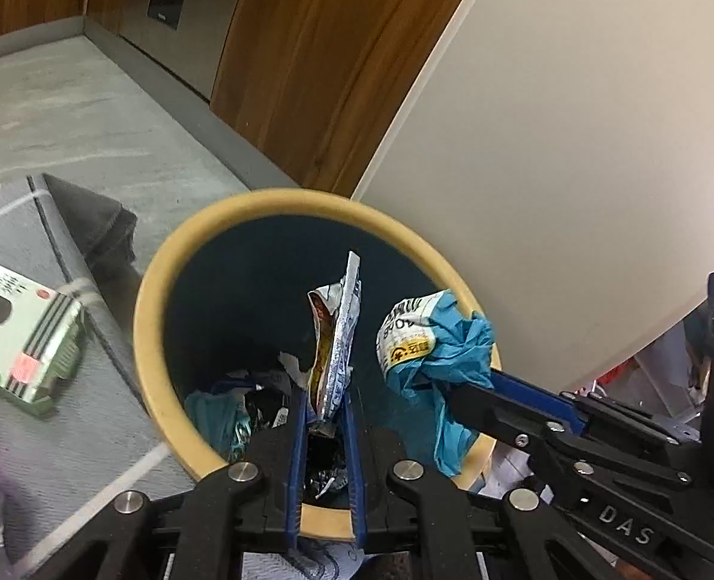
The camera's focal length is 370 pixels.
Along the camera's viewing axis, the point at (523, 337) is 12.8 inches out.
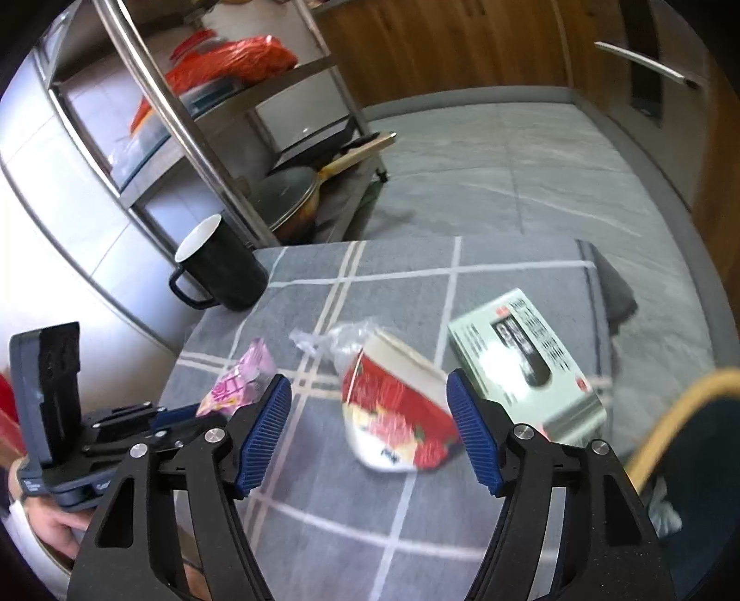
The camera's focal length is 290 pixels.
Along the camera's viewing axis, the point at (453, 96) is 43.9 inches out.
